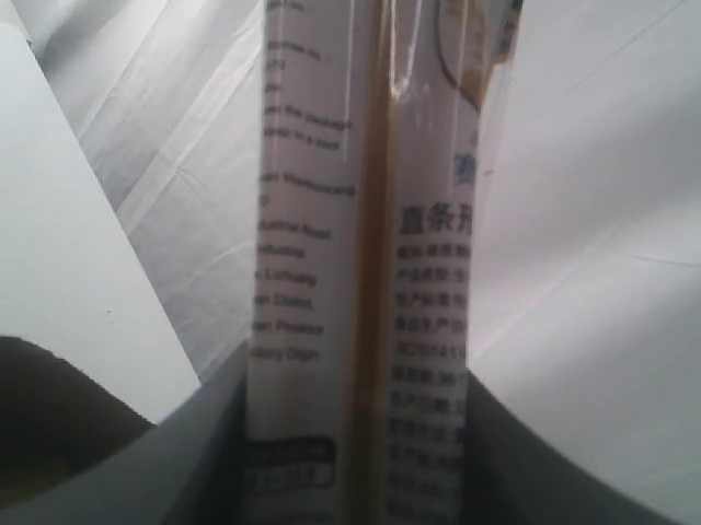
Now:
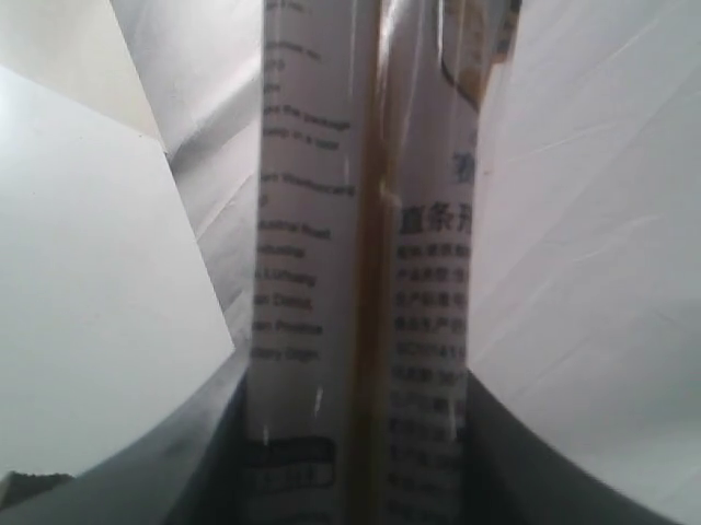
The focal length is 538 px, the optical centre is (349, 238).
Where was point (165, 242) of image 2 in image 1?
[41, 140]
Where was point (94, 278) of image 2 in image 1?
out of view
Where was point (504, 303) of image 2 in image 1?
hidden
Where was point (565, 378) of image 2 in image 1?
hidden
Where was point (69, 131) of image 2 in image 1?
out of view
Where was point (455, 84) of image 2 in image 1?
moved
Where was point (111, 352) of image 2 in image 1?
out of view
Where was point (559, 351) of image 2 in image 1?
hidden
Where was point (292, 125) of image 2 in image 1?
moved
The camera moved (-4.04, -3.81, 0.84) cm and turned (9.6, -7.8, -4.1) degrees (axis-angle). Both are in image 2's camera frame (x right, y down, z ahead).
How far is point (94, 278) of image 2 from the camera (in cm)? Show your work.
In image 1: out of view, so can't triangulate
Depth: about 68.3 cm
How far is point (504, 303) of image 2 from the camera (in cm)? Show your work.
In image 1: hidden, so can't triangulate
Depth: about 60.1 cm
